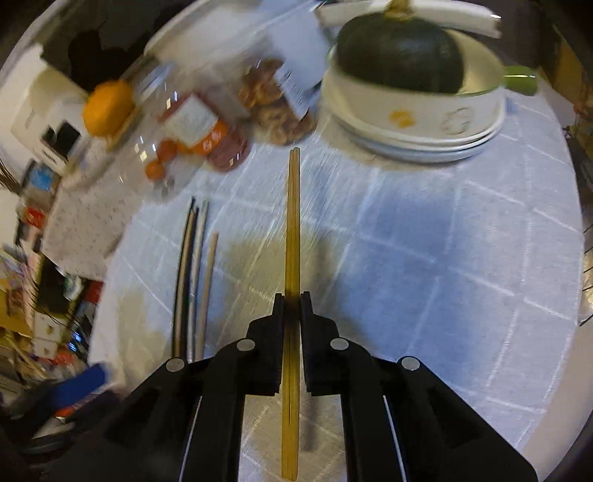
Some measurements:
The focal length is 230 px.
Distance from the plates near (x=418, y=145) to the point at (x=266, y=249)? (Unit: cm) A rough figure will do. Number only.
15
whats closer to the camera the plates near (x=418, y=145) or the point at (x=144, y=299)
plates near (x=418, y=145)
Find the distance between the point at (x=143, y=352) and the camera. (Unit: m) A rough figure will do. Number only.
0.23
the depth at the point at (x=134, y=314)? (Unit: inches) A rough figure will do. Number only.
10
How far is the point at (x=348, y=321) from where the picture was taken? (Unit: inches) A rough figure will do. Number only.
6
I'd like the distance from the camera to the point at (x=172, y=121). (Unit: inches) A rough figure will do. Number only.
7
